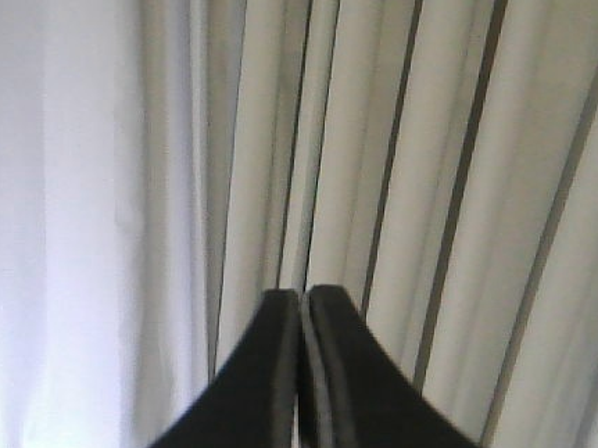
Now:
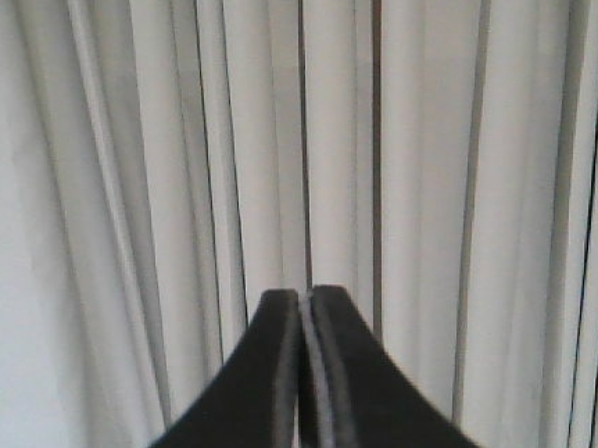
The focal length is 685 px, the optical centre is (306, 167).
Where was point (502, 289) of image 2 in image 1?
[563, 323]
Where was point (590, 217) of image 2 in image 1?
out of view
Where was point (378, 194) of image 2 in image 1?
[456, 204]
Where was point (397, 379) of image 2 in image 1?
on the gripper
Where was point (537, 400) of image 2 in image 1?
[573, 433]
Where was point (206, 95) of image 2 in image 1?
[306, 77]
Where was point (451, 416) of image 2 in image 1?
[481, 431]
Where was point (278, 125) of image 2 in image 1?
[371, 118]
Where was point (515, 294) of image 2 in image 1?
[575, 330]
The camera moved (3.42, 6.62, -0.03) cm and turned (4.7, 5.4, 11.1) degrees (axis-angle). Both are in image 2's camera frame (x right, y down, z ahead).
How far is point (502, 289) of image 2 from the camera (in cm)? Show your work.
In image 1: (563, 323)
Lens distortion: small
Corrected for the turn = (563, 323) rotated by (-4.7, -5.4, -11.1) degrees = (526, 331)
Disparity in y = 331 - 289 = 42 px
Pixels from centre = 331 - 167 = 164 px
Depth = (focal length * move down - pixels from centre * move ahead) / disparity = (685 * 6.62 - 164 * (-0.03)) / 42 = (4534.7 - (-4.92)) / 42 = 4539.62 / 42 = 108.1 cm
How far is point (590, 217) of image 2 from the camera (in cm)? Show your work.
In image 1: out of view, so can't triangulate
Estimated depth ≈ 102.8 cm
